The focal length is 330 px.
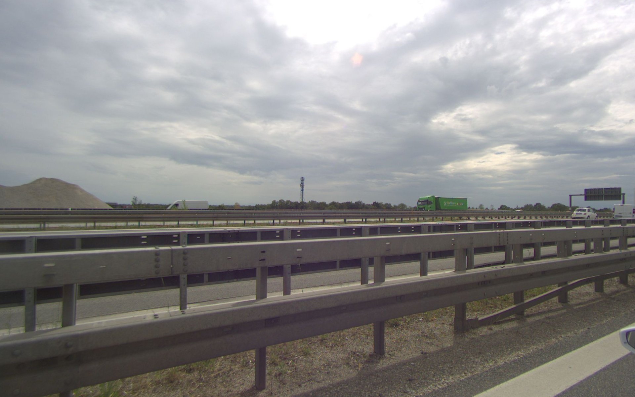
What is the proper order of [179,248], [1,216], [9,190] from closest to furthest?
[179,248]
[1,216]
[9,190]

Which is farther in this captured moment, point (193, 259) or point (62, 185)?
point (62, 185)

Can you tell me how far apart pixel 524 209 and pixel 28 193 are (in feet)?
275

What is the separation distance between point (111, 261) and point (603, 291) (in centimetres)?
1022

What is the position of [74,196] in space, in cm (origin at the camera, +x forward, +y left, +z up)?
(6599, 4972, 88)

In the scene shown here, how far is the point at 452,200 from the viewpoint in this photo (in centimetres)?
6827

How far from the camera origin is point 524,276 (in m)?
4.20

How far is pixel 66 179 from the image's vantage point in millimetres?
69139

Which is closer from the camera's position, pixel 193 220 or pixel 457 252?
pixel 457 252

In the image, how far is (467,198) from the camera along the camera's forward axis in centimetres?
7114

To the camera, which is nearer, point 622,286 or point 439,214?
point 622,286

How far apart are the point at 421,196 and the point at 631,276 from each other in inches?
2374

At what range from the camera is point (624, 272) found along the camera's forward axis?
7437 mm

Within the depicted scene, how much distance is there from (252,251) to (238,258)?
2.80ft

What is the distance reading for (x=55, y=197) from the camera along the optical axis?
63711 mm

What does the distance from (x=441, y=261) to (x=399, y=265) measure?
1491 mm

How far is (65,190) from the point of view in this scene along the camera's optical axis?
6593 centimetres

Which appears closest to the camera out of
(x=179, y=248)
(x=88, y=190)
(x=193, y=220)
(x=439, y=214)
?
(x=179, y=248)

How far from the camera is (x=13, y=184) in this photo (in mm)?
63218

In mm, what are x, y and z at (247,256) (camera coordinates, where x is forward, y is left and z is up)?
(8762, 1940, -1450)

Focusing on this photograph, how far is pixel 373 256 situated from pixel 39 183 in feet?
276

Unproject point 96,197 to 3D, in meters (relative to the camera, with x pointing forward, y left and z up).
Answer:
(70.28, 48.31, 0.81)

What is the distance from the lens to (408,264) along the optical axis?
8.05 m
